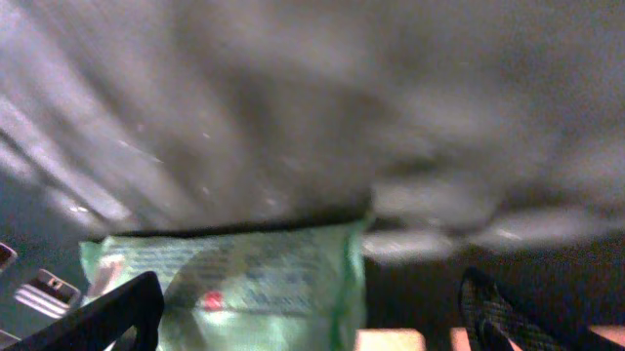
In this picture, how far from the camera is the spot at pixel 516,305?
About 7.2 cm.

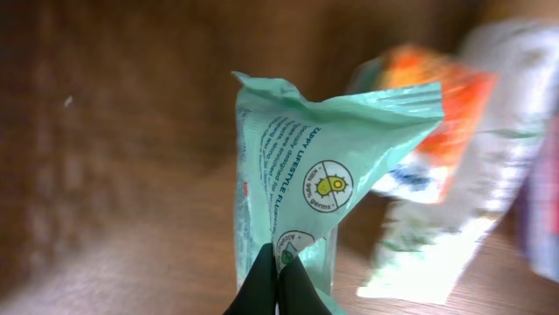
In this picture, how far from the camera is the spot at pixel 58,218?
About 22.4 cm.

